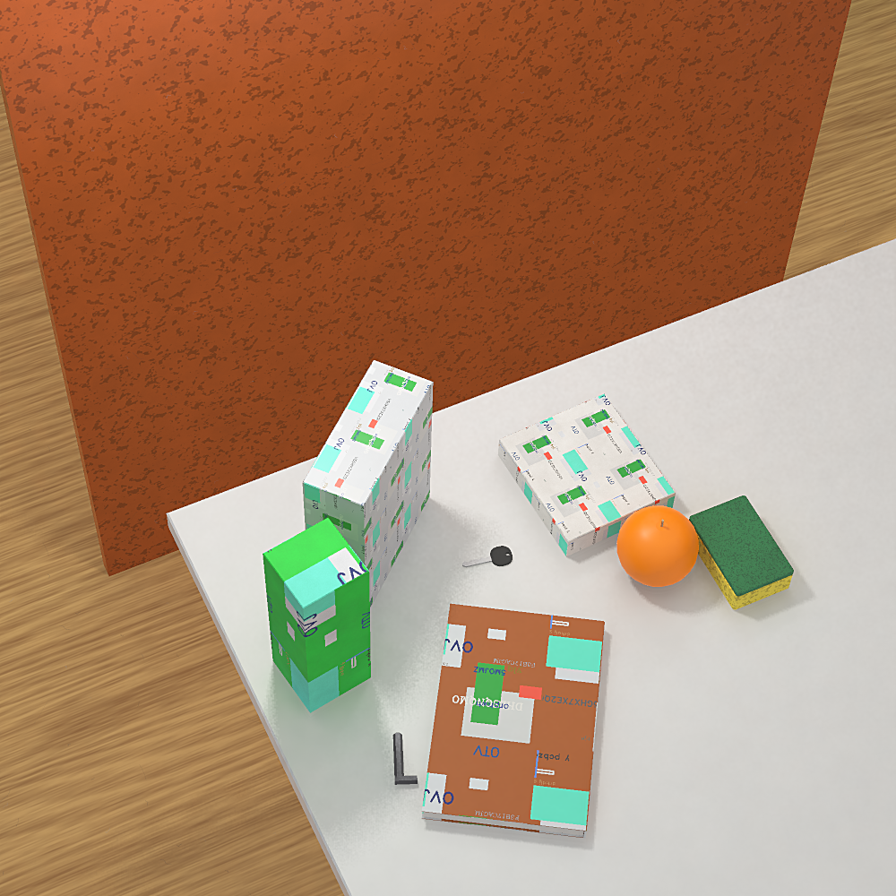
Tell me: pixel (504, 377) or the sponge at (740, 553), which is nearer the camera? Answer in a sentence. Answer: The sponge at (740, 553) is closest.
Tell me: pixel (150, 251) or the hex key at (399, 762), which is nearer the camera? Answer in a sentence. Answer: The hex key at (399, 762) is closest.
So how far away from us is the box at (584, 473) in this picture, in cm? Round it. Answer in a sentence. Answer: It's 214 cm away.
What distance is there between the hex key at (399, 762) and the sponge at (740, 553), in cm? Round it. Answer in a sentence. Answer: It comes to 41 cm.
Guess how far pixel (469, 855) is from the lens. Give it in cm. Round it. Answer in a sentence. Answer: The depth is 193 cm.
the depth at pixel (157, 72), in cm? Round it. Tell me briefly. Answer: About 213 cm from the camera.
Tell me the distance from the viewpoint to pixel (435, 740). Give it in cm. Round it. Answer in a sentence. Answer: I'd estimate 197 cm.
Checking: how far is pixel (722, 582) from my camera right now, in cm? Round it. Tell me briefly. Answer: 208 cm or so.
